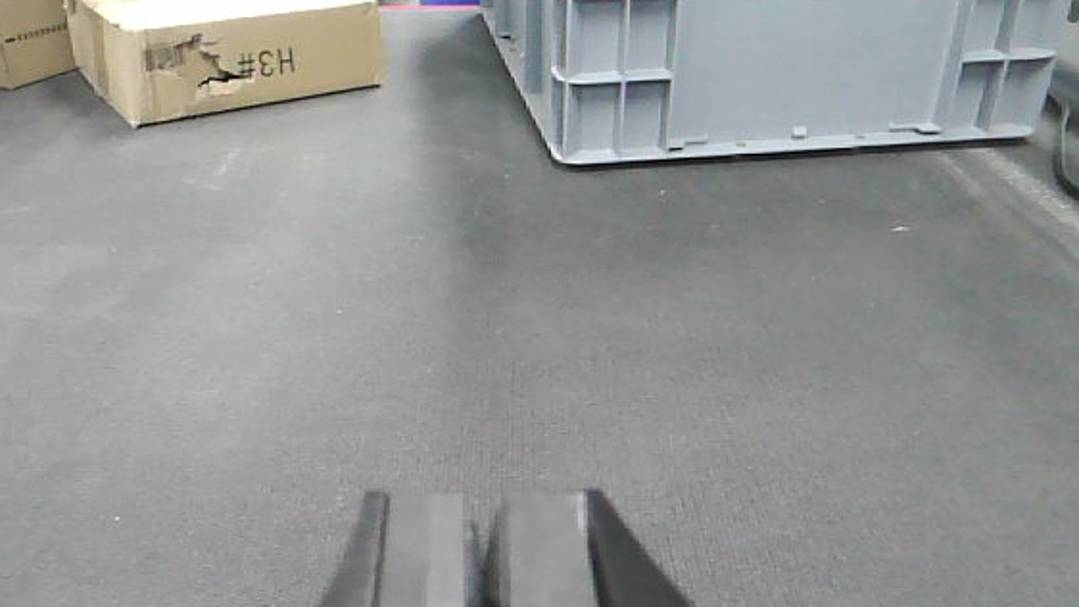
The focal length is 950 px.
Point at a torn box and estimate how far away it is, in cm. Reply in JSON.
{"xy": [223, 47], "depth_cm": 89.0}
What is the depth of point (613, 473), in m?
0.43
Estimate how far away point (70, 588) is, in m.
0.38
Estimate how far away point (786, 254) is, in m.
0.63
